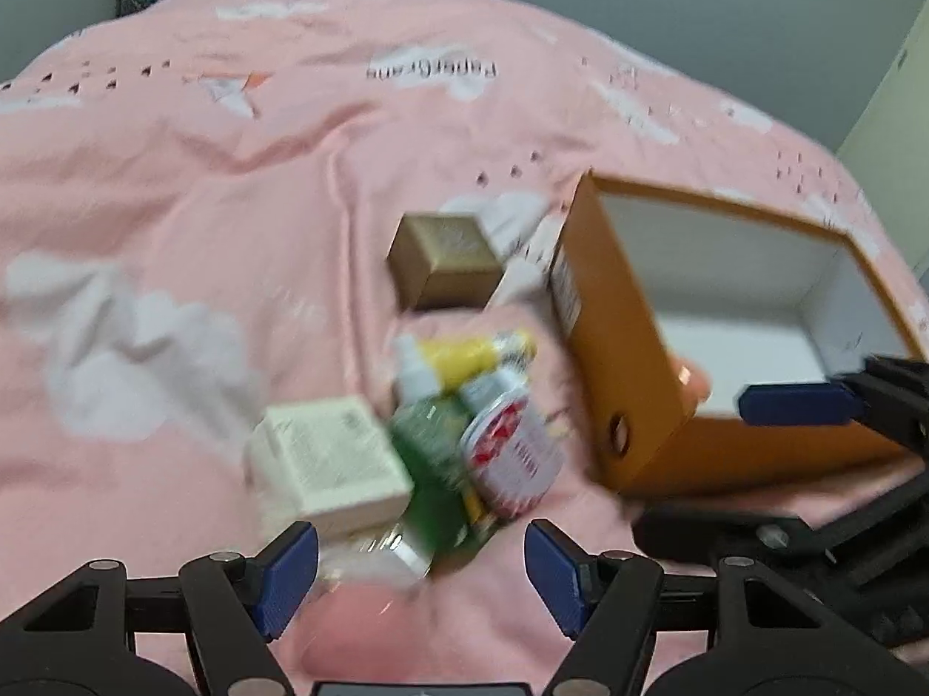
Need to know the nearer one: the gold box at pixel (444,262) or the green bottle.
the green bottle

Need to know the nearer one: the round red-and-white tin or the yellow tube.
the round red-and-white tin

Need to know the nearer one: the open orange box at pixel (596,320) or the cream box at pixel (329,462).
the cream box

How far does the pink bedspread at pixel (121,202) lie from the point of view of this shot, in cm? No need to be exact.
27 centimeters

